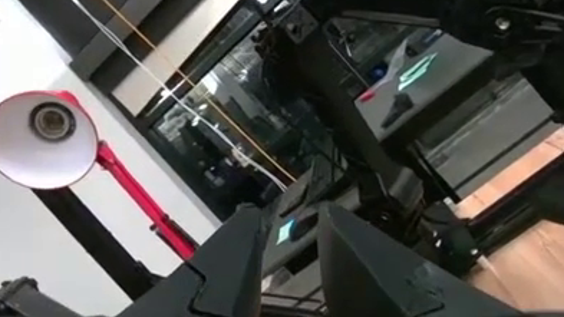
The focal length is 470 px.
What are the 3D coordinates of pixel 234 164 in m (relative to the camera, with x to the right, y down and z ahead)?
(-0.371, 0.043, 3.588)

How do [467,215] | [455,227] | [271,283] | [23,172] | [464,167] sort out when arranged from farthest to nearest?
[464,167] → [271,283] → [467,215] → [455,227] → [23,172]

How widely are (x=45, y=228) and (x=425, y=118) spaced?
2.922 meters

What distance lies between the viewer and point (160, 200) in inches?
136.26

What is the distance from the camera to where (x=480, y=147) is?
10.161 ft

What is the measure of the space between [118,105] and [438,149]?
2450mm

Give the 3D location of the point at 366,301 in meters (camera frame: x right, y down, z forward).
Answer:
(0.013, 0.023, 0.077)

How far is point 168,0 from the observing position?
3.335 meters

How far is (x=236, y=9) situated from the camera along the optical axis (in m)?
3.353

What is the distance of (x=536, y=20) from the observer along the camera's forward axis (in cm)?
42.1

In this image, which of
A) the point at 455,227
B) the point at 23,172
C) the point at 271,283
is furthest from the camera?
the point at 271,283

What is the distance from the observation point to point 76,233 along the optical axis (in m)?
0.678

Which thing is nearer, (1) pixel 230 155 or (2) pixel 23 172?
(2) pixel 23 172

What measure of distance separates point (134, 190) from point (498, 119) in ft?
10.103

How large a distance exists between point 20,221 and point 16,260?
0.916 feet

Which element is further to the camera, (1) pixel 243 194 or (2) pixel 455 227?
(1) pixel 243 194

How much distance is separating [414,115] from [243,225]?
876 millimetres

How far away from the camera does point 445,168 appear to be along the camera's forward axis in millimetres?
3205

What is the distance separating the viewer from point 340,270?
8.9 centimetres

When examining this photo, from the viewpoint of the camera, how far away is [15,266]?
280.7 cm

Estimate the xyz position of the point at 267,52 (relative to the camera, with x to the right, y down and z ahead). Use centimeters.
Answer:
(-1.9, -13.2, 57.4)

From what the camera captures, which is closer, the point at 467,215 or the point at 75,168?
the point at 75,168

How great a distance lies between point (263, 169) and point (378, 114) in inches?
99.20
